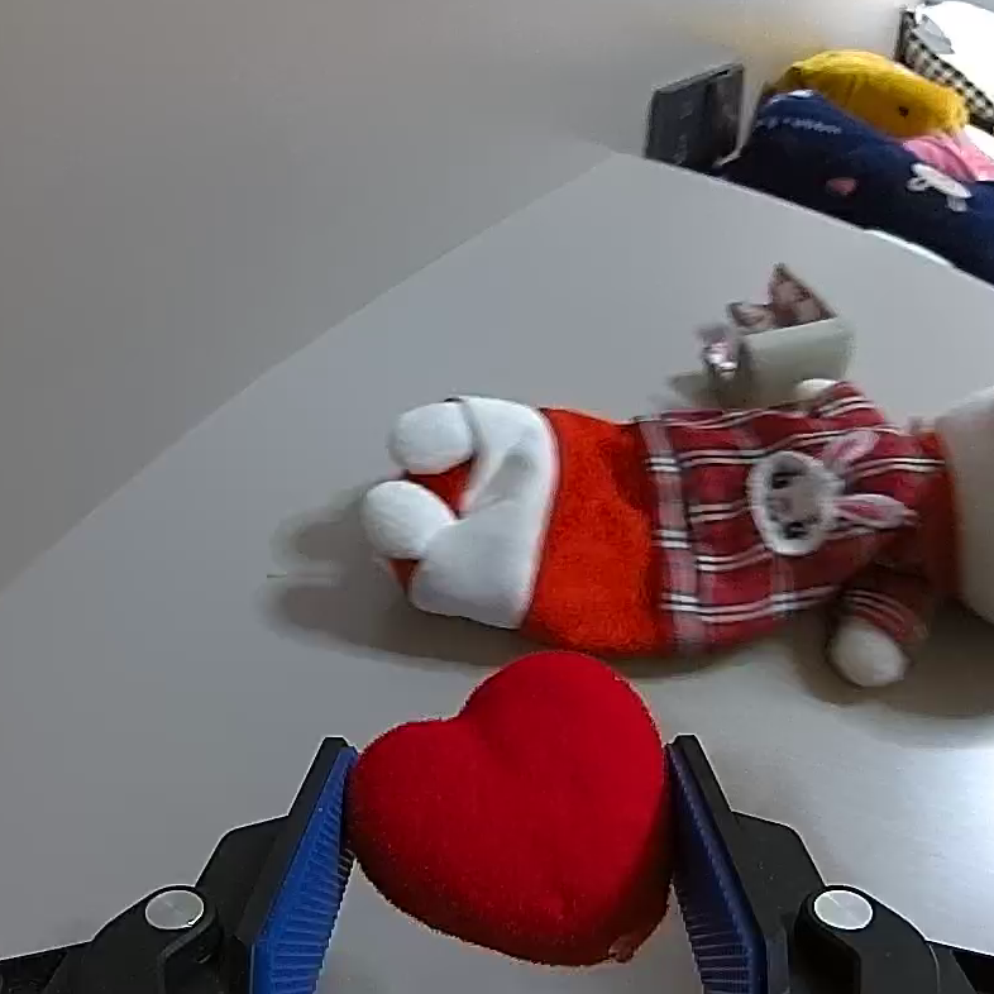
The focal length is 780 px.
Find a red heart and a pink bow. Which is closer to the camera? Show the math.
Red heart: pixel (517, 820), depth ≈ 10.1 cm
Pink bow: pixel (794, 300), depth ≈ 29.5 cm
Compare the depths: 10.1 < 29.5
Closer to the camera: red heart
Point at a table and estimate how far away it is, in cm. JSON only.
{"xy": [5, 667], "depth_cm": 20.9}
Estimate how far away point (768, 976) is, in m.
0.07
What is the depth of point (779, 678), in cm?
21.3
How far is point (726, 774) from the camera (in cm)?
19.4
